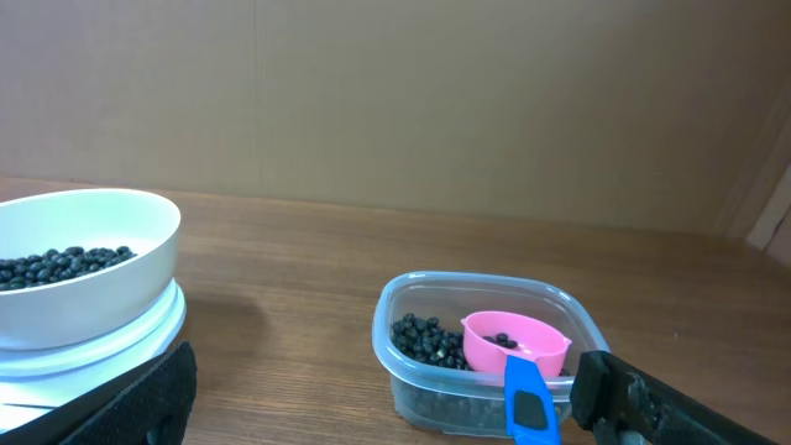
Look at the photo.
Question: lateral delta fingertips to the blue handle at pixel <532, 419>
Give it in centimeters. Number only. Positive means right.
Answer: 6.8

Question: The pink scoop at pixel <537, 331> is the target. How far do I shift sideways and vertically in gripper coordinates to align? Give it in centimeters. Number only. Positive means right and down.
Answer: (11.4, 13.9)

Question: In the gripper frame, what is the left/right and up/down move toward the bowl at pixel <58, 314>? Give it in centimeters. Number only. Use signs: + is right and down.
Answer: (-21.2, 8.7)

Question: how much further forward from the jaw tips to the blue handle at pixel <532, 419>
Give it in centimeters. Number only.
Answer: 6.4

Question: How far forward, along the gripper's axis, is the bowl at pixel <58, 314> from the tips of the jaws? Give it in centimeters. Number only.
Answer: 13.1

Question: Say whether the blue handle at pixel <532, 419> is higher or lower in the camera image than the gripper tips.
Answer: lower

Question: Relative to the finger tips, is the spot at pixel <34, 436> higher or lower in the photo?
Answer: lower

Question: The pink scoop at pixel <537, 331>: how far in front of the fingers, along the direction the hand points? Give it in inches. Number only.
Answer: 7.1

